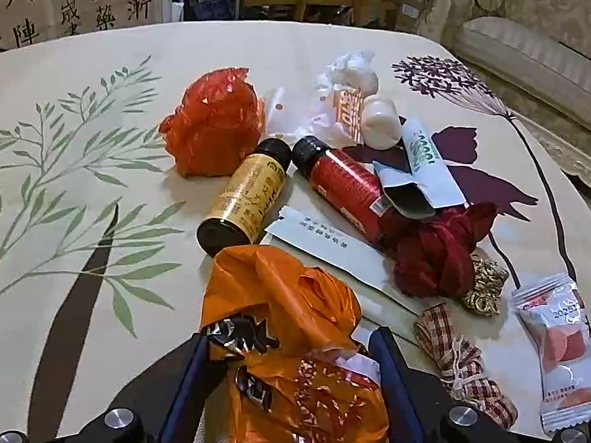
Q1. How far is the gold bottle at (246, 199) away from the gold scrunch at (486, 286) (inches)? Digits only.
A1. 4.2

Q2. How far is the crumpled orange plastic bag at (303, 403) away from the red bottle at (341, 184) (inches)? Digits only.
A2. 4.3

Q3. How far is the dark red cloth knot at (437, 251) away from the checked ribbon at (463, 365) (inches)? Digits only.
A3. 1.7

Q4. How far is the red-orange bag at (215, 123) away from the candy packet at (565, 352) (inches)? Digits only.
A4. 7.4

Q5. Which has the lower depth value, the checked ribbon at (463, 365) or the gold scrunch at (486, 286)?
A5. checked ribbon

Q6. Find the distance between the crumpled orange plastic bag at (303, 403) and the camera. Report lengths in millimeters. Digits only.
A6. 98

